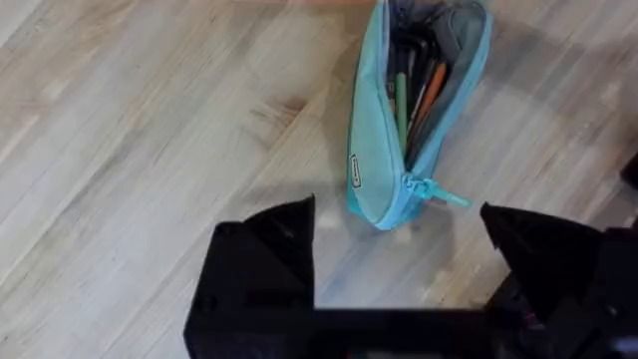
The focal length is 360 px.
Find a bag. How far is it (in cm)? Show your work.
Pixel: (374, 150)
Opposite edges: (352, 105), (456, 118)
Span in pixels = sqrt((456 - 352)^2 + (118 - 105)^2) = 105 px
Physical span: about 9.5 cm
Depth = focal length * physical span / span in pixels = 360 * 9.5 / 105 = 32.6 cm
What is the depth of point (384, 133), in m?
0.32
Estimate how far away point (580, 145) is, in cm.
40.1
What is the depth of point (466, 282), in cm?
39.5
